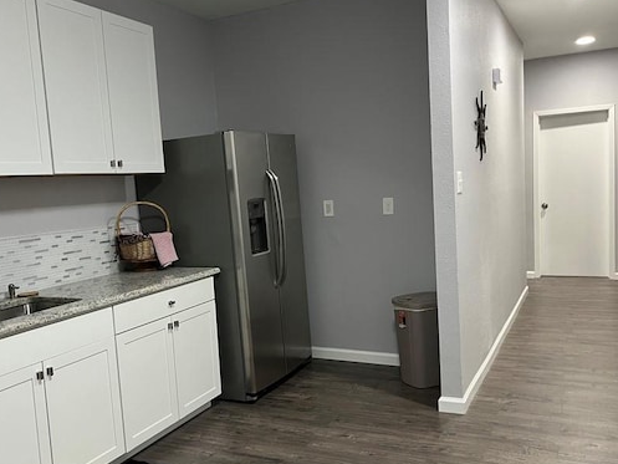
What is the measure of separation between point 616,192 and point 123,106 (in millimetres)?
6007

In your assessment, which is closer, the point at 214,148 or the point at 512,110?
the point at 214,148

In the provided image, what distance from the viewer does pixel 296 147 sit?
14.9ft

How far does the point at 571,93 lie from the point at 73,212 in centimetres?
613

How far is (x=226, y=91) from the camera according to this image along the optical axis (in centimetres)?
475

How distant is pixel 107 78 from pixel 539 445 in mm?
2912

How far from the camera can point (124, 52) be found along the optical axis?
3398mm

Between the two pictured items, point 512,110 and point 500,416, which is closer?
point 500,416

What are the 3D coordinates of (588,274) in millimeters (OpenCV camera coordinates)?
(3431, 522, 7620)

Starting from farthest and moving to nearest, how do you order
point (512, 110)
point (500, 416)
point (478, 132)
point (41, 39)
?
point (512, 110)
point (478, 132)
point (500, 416)
point (41, 39)

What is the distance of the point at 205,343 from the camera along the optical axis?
3.53 metres

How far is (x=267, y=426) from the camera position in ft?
11.0

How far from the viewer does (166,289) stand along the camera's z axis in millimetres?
3205

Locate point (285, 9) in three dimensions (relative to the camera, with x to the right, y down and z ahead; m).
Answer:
(-0.18, -1.63, 4.47)

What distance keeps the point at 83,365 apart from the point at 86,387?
10cm

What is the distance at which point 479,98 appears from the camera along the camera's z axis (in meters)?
4.10

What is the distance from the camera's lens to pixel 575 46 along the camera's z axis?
22.4 ft

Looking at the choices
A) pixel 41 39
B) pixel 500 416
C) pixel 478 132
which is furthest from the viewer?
pixel 478 132

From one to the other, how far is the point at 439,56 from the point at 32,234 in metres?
2.35

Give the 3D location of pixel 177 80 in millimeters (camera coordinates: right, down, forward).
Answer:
(-946, -1086, 4325)

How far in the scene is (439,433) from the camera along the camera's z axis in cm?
317

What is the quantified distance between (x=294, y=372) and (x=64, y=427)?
6.51 ft

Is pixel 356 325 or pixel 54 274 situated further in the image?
pixel 356 325
